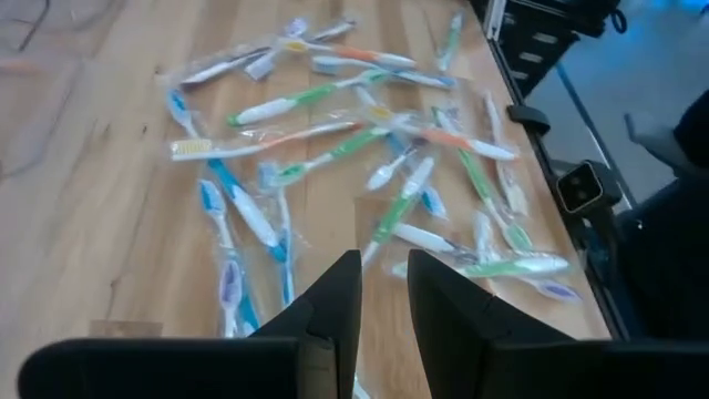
Depth to the surface at <592, 82>, please. Answer in metres. Leave out the unit. 2.431
Find the distance between the surface at <301, 45> and the surface at <122, 128>. Answer in metres. Leave out the unit. 0.215
Next: the surface at <122, 128> or the surface at <677, 190>, which is closer to the camera? surface at <122, 128>
Depth of the surface at <301, 45> from the viewer? Answer in metres. Leave out the unit. 0.417
I'd like to know the distance between the surface at <115, 89> and the surface at <592, 82>. Answer in metres. Leave out the unit. 2.885
Which sits in front relative to the camera, the surface at <246, 54> or the surface at <115, 89>? surface at <115, 89>
